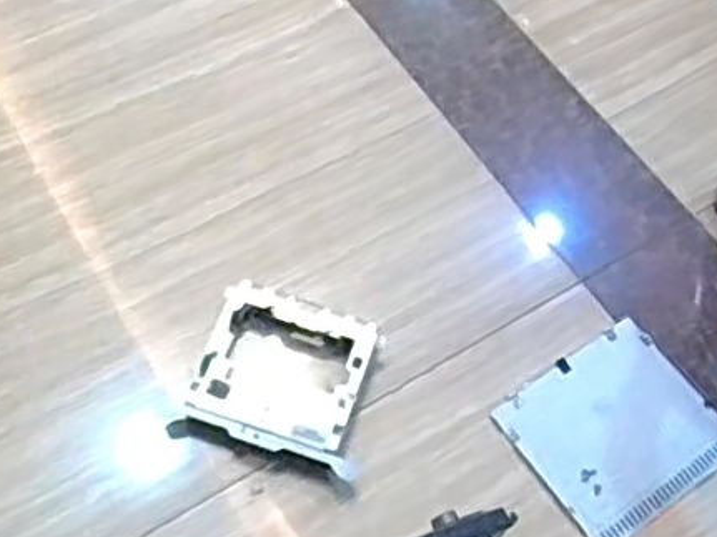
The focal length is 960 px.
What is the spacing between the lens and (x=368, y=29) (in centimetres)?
105.6

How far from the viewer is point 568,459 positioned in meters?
0.85

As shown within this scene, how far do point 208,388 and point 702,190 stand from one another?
548 millimetres

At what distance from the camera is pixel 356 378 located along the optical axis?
85.1 centimetres

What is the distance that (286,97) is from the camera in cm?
100.2

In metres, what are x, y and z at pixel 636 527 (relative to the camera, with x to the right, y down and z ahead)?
(0.240, 0.224, 0.826)

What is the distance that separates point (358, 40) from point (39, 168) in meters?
0.36

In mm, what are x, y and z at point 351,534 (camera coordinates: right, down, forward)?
(-6, 227, 818)

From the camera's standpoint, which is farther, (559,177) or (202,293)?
(559,177)

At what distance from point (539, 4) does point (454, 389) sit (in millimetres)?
487

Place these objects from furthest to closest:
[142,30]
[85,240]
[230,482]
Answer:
1. [142,30]
2. [85,240]
3. [230,482]

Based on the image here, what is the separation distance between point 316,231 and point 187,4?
34.2 centimetres

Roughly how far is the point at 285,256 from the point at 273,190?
3.19 inches

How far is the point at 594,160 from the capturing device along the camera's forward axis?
1.01 m

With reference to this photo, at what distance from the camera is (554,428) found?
0.86 metres

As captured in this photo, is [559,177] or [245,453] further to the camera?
[559,177]

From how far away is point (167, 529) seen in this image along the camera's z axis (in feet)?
2.62

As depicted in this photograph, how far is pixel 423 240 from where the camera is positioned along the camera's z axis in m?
0.95

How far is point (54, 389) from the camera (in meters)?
0.85

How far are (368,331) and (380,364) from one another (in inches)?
1.26

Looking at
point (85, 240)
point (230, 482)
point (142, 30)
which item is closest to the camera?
point (230, 482)

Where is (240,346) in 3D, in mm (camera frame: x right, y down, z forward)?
(-107, 71, 872)
